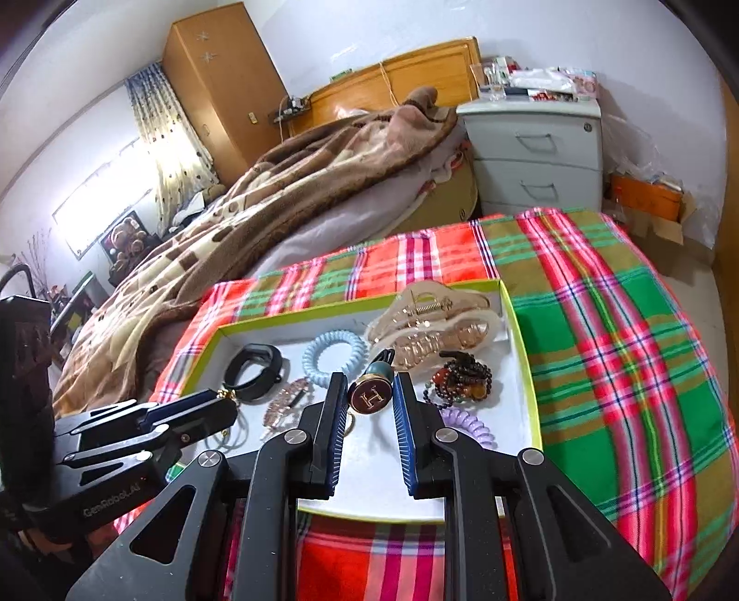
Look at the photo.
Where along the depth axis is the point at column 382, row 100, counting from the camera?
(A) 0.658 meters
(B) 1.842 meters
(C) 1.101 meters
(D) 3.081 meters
C
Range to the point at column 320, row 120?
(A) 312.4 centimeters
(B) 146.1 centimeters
B
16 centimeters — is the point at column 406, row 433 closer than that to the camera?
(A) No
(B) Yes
B
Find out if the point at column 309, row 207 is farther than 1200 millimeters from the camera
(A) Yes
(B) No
B
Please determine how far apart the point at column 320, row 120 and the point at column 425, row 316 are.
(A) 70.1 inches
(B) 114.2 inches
A
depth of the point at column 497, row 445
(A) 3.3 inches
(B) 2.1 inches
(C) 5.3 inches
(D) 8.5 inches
C
